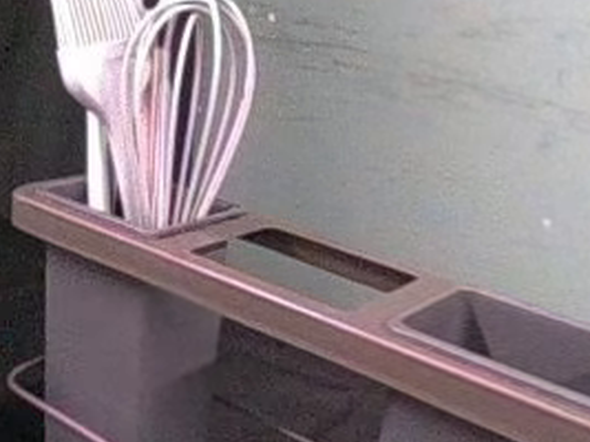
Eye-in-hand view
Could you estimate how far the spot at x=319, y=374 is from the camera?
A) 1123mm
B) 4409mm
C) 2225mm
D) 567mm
D)
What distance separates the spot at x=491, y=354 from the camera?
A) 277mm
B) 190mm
A)
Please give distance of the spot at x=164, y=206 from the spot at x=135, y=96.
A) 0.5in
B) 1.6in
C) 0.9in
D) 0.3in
B)
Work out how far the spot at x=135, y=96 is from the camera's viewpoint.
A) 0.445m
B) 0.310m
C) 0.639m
B)
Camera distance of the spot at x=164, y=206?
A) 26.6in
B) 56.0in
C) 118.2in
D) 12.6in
D)
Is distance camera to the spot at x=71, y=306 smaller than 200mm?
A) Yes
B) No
B)
